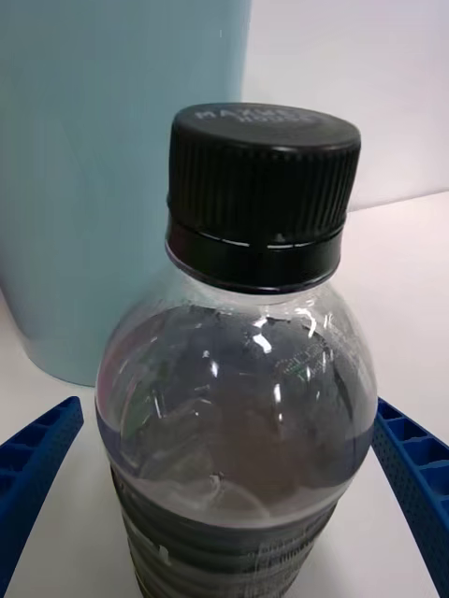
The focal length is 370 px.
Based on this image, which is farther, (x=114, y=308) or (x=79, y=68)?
(x=114, y=308)

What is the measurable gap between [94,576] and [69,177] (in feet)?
0.57

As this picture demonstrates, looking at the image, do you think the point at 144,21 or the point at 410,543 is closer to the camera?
the point at 144,21

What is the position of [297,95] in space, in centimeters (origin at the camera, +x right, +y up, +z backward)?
(7.3, 20.2, -35.8)

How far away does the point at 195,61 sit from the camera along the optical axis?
0.474 ft

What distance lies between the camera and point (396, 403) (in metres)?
0.25

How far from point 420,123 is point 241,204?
19.79 inches

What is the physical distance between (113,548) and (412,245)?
1.376 ft

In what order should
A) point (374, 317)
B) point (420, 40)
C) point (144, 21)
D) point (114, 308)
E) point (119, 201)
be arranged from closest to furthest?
1. point (144, 21)
2. point (119, 201)
3. point (114, 308)
4. point (374, 317)
5. point (420, 40)

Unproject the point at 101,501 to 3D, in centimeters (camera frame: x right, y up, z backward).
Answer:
(-6.2, -10.2, -18.5)

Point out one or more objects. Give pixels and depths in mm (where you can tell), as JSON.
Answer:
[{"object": "bottle", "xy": [243, 392]}, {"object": "light blue bin", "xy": [104, 168], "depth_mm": 153}]

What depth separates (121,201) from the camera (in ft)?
0.54

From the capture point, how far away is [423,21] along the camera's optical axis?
37.7cm

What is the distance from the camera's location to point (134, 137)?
5.87 inches

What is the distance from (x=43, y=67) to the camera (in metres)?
0.13

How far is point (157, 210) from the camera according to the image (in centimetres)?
17.3

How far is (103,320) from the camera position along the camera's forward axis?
204 mm

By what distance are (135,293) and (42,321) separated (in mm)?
61
